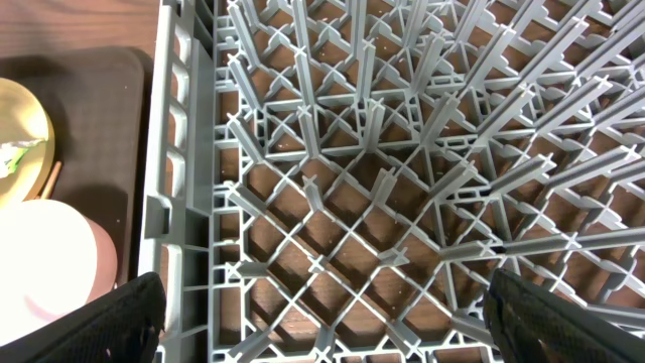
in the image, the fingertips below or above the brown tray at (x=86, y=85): Below.
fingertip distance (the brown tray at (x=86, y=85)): 39.9 cm.
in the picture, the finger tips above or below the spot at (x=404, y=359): Above.
